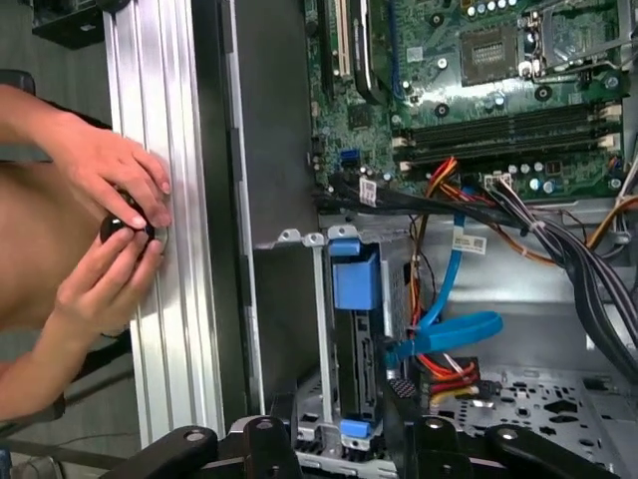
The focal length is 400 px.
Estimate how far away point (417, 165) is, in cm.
32.0
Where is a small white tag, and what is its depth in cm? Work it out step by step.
Pixel: (466, 243)
Edge pixels: (453, 238), (486, 242)
Apparent size = √((486 − 453)² + (242 − 238)²) = 33 px
Physical size ≈ 2.3 cm
Distance = focal length × physical size ÷ apparent size = 400 × 2.3 ÷ 33 = 27.9 cm
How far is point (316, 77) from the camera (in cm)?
37.4
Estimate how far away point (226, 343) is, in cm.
24.3
